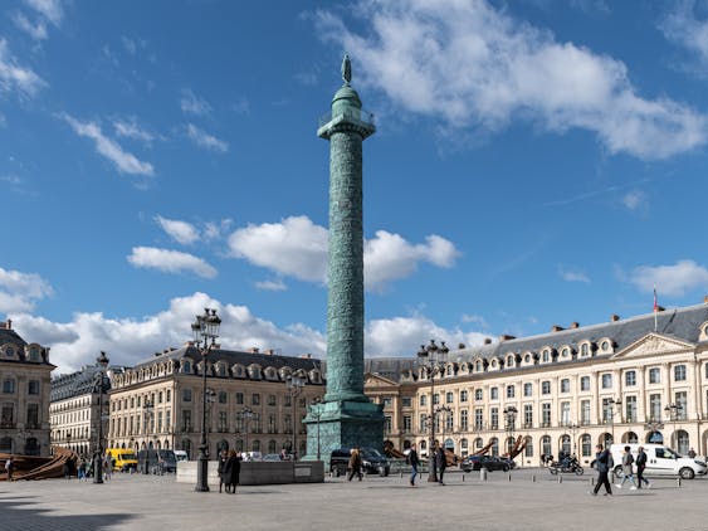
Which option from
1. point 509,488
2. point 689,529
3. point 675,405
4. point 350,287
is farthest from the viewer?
point 675,405

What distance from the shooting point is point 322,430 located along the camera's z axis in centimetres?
4550

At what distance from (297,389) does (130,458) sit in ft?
72.9

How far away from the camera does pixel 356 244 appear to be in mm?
46427

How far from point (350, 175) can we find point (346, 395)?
39.1ft

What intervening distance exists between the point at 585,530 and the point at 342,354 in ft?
105

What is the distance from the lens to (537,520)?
639 inches

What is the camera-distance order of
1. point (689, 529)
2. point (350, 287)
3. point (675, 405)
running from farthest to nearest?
point (675, 405)
point (350, 287)
point (689, 529)

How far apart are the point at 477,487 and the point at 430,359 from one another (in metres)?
8.05

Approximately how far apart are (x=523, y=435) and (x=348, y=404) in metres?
39.6

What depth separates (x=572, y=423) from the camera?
75610 millimetres

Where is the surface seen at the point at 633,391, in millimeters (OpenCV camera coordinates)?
(22867, 10358, 71085)

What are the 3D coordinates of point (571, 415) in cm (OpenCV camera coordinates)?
(1911, 1321, 7611)

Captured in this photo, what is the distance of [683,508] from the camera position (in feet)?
61.2

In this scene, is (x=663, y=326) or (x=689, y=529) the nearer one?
(x=689, y=529)

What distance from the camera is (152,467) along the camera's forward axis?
186 ft

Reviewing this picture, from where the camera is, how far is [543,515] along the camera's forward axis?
17.4m

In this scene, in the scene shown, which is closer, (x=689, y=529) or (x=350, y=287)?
(x=689, y=529)

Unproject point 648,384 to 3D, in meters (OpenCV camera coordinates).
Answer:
(23.70, 9.58, 69.92)

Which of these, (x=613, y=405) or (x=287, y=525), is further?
(x=613, y=405)

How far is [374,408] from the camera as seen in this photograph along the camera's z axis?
45421 millimetres

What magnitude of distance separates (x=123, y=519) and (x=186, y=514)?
1.52 m

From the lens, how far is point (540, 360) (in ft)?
264
